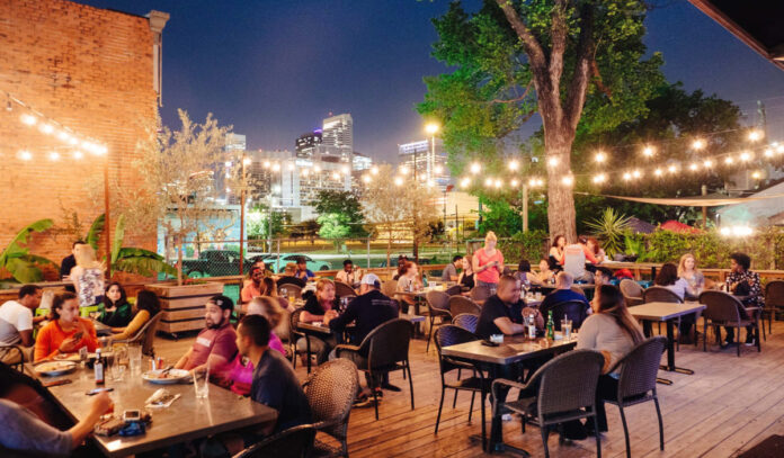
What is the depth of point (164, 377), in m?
3.676
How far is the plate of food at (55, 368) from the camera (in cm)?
395.9
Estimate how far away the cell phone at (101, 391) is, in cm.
344.6
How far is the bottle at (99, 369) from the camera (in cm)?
364.5
